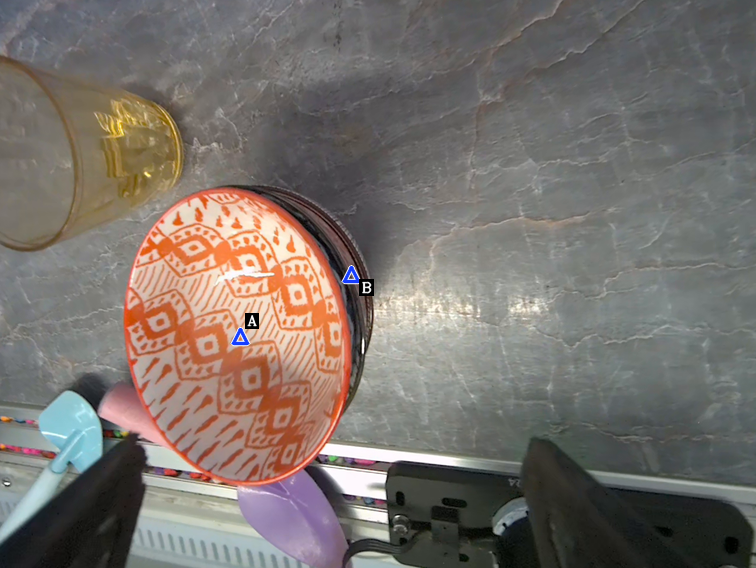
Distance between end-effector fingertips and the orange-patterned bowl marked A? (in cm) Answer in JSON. {"value_cm": 13.4}
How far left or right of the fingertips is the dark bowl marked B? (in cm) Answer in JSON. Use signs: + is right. {"right_cm": 1.0}
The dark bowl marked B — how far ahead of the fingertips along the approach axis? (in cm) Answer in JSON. {"value_cm": 8.2}
